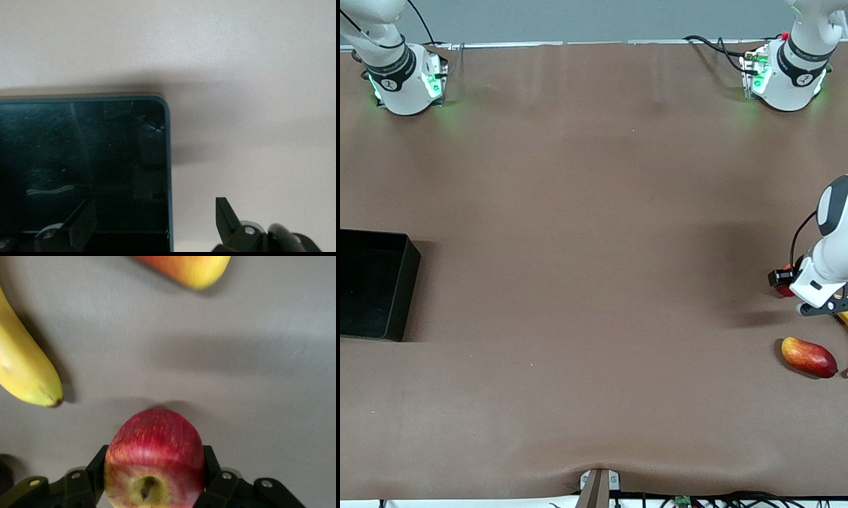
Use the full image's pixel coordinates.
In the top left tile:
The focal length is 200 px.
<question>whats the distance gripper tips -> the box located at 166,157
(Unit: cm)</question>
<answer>About 11.3 centimetres</answer>
